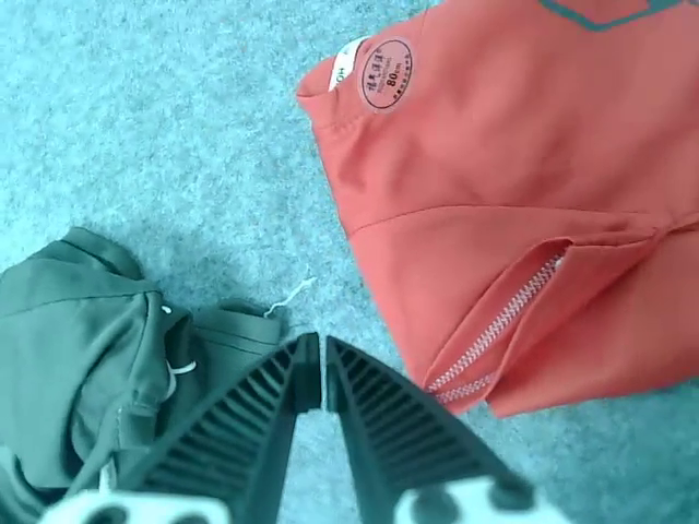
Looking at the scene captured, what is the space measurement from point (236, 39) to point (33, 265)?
17.0 centimetres

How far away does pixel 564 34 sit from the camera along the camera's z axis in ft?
0.72

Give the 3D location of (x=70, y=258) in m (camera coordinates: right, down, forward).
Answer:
(-0.162, -0.003, 0.289)

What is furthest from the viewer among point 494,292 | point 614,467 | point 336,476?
point 336,476

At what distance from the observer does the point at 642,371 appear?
197 mm

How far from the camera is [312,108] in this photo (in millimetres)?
235

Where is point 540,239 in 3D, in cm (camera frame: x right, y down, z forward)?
(7.8, -1.0, 20.0)

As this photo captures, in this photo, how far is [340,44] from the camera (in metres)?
0.27

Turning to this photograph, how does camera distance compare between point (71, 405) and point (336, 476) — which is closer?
point (71, 405)

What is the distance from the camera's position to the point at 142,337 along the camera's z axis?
21.4 cm

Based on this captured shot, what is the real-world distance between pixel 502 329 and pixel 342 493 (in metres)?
0.12

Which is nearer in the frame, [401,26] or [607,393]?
[607,393]

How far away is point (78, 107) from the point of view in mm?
333

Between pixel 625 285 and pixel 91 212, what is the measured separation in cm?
30.5

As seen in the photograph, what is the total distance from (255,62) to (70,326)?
0.18m

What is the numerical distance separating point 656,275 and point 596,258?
3.3cm

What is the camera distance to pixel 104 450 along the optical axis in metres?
0.20

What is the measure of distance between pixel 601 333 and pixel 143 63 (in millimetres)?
306

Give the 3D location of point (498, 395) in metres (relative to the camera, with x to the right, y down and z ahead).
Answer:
(0.063, 0.056, 0.208)

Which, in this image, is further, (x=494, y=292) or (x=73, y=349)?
(x=73, y=349)

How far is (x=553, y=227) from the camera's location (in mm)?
204

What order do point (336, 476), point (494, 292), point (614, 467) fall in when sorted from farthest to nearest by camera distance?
point (336, 476) → point (614, 467) → point (494, 292)

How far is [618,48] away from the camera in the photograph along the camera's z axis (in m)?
0.22
